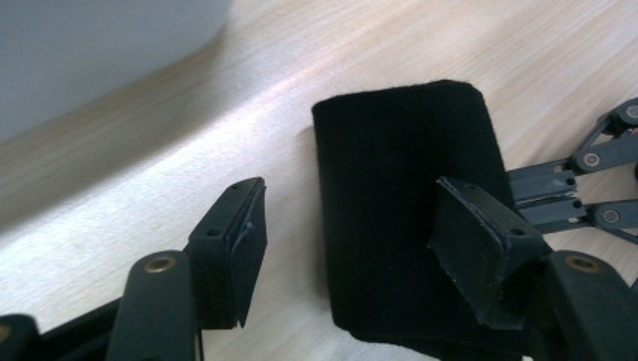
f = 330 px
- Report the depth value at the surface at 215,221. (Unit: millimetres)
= 75
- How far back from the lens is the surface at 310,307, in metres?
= 0.129
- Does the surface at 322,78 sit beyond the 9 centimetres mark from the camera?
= Yes
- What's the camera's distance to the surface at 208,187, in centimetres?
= 12.3
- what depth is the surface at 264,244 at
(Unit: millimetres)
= 94
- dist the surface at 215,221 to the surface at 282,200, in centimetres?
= 5.7
